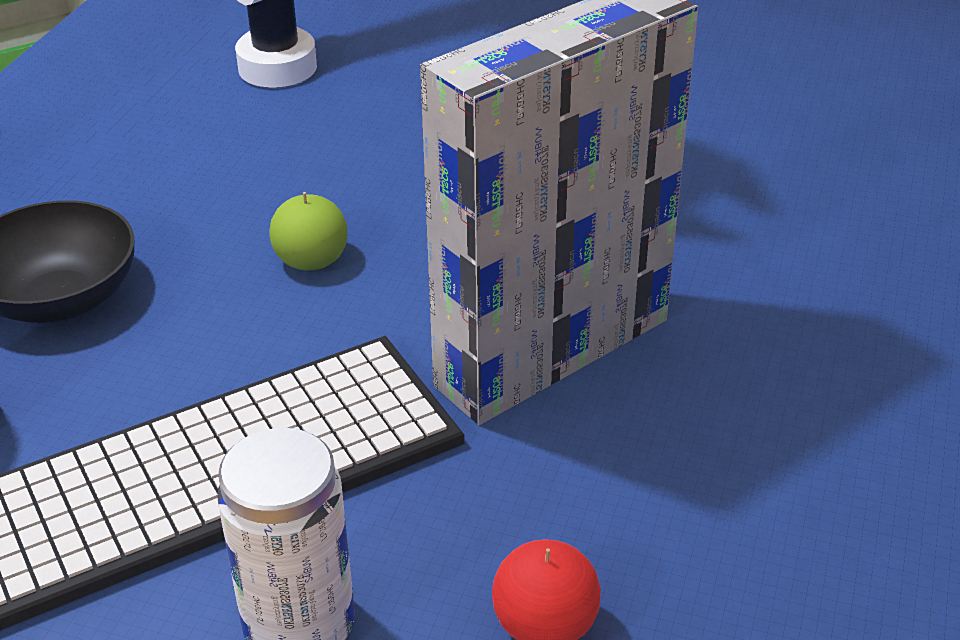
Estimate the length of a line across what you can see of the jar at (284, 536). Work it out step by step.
Real span ≈ 7.1 cm
Edge pixels: (225, 542), (345, 530)
Span in pixels = √((345 − 225)² + (542 − 530)²) = 121 px
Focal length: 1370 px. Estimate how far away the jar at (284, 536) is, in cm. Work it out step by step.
Distance = focal length × real span ÷ span in pixels = 1370 × 7.1 ÷ 121 = 80.4 cm
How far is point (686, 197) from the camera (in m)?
1.258
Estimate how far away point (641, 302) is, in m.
1.082
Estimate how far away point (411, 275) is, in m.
1.170
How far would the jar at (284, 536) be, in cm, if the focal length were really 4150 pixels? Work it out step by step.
Distance = focal length × real span ÷ span in pixels = 4150 × 7.1 ÷ 121 = 243.5 cm
